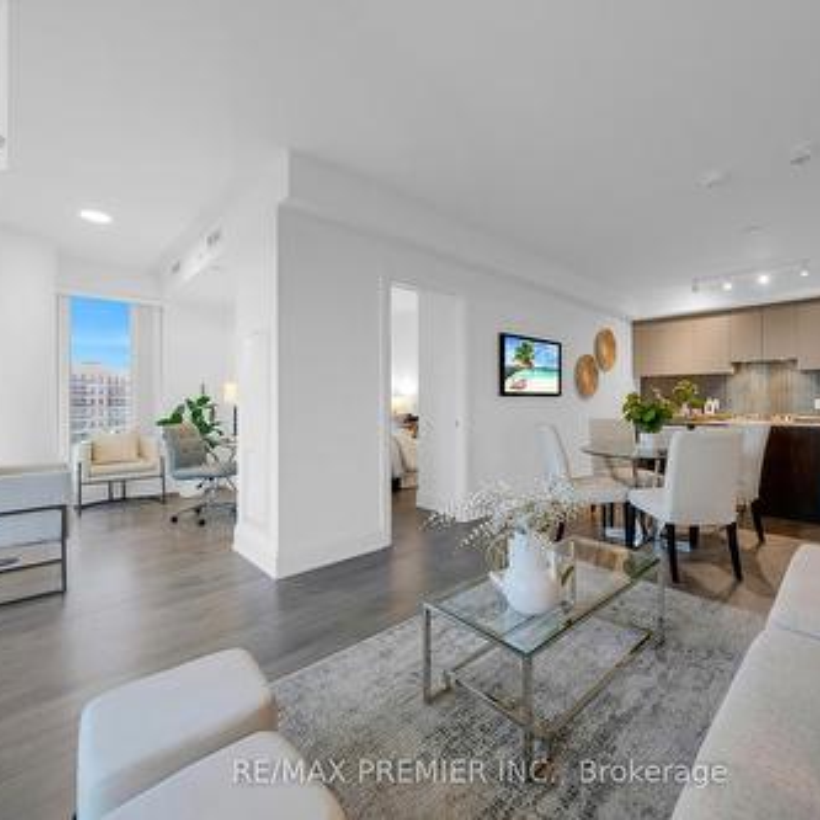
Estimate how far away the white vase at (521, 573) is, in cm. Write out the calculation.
Edge pixels: (527, 531), (526, 615)
Real size ≈ 30.6 cm
Size in the image = √((527 - 526)² + (615 - 531)²) = 84 px
Focal length ≈ 460 px
Distance from the camera = focal length · real size / size in the image = 460 · 30.6 / 84 = 167.6 cm
